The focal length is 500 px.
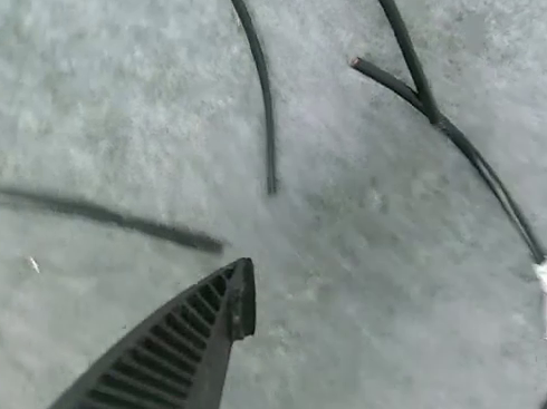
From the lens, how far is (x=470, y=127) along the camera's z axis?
21.3 cm

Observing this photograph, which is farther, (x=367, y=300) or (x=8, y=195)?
(x=367, y=300)

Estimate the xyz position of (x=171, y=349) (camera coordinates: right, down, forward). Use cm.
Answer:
(-1.9, 2.7, 9.7)

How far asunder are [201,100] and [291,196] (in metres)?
0.050

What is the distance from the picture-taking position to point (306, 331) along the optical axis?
0.659ft

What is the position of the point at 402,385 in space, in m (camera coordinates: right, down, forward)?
(0.054, 0.076, 0.210)

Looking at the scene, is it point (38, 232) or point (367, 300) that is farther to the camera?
point (367, 300)

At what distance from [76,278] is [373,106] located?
13.1 centimetres

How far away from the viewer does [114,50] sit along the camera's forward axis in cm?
18.4

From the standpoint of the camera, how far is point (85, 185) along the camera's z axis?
183 millimetres

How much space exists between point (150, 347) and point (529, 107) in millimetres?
196

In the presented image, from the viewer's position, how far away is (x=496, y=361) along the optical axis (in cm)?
21.9

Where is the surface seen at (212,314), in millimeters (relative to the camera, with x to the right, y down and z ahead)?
(-13, 24, 110)

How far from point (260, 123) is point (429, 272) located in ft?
0.310

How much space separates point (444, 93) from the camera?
210 millimetres

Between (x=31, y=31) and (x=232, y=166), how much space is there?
83 millimetres

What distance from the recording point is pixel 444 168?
0.692ft

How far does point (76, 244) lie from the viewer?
183 mm

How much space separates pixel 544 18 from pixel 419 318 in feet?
0.475

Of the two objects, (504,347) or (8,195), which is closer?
(8,195)

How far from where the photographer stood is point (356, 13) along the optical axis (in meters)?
0.202
